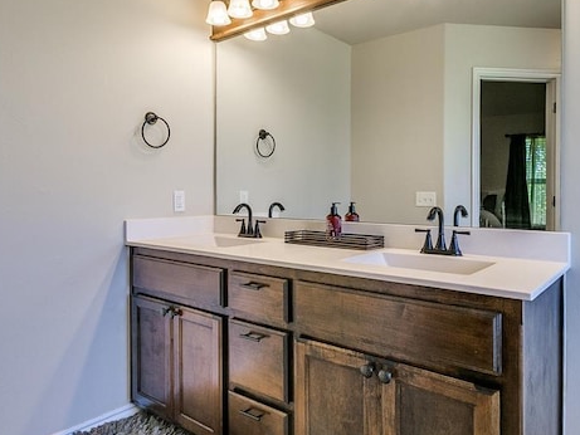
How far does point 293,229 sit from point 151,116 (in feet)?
3.06

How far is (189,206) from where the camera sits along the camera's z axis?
8.26 ft

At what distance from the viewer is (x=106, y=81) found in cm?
213

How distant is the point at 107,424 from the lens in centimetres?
214

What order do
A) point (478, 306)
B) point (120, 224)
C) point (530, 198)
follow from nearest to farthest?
1. point (478, 306)
2. point (530, 198)
3. point (120, 224)

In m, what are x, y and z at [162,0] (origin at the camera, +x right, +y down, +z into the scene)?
(-0.67, -1.14, 2.34)

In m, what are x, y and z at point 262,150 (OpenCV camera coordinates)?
(-0.15, -0.38, 2.49)

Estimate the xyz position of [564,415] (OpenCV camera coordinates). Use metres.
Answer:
(0.91, 0.66, 1.47)

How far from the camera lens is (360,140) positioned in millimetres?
2053

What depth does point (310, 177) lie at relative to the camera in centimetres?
225

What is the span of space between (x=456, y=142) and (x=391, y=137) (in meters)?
0.29

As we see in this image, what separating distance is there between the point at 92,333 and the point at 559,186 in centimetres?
206

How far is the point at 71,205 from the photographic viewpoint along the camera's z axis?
2037 millimetres

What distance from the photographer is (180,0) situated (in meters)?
2.42

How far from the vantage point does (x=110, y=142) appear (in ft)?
7.08

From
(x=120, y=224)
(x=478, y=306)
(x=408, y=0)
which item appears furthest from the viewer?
(x=120, y=224)

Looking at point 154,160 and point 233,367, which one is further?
point 154,160

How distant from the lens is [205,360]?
1855mm

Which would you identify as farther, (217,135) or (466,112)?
(217,135)

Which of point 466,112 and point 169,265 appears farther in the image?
point 169,265

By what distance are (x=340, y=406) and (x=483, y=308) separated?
0.58m

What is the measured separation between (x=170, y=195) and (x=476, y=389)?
1.79 meters

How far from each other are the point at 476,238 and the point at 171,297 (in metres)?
1.32
